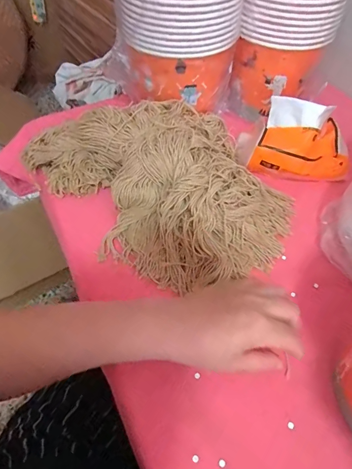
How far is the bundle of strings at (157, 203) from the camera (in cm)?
43.1
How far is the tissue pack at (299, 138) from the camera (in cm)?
46.9
